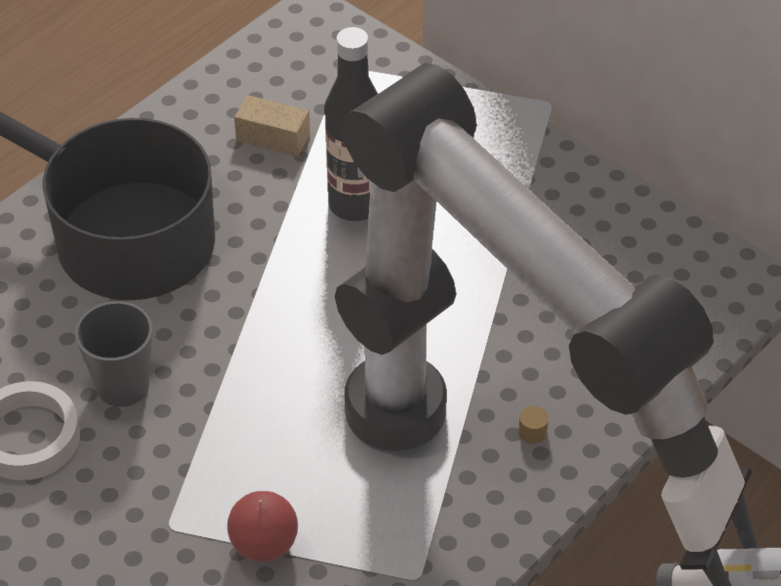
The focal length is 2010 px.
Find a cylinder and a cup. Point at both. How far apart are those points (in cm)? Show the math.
Cylinder: at (533, 424), depth ≈ 191.3 cm
Cup: at (116, 351), depth ≈ 197.2 cm
Difference in the image plane ≈ 41.0 cm
Depth difference = 197.2 − 191.3 = 5.9 cm
Total distance = √(difference in the image plane² + depth difference²) = √(41.0² + 5.9²) = 41.4 cm
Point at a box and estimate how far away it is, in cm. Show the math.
Pixel: (272, 125)
Edge pixels: (234, 116), (308, 134)
Span in the image = √((308 − 234)² + (134 − 116)²) = 76 px
Physical span ≈ 8.2 cm
Distance from the camera = focal length × physical span ÷ span in the image = 2010 × 8.2 ÷ 76 = 216.9 cm
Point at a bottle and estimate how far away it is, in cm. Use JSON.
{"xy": [339, 103], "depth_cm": 200.3}
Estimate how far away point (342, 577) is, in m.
1.830
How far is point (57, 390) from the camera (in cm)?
194.1
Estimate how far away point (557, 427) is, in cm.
194.1
